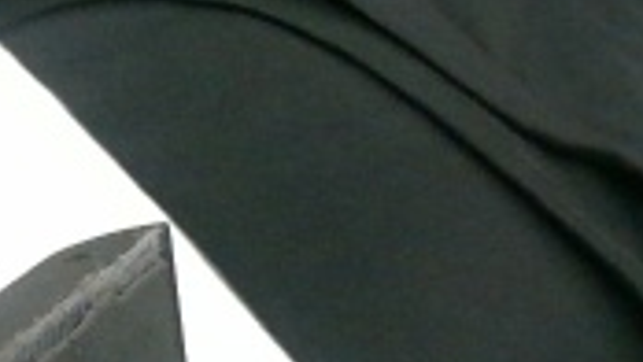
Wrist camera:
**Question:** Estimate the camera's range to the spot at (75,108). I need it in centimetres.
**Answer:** ~20.5 cm

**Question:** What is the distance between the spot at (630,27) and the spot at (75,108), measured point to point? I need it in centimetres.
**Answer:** ~16.6 cm

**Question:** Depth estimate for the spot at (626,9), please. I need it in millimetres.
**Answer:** ~255 mm

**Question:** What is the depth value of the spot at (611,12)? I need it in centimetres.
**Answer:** ~25.3 cm

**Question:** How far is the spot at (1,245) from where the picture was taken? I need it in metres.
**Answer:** ~0.182 m

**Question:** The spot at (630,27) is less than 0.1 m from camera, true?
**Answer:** No

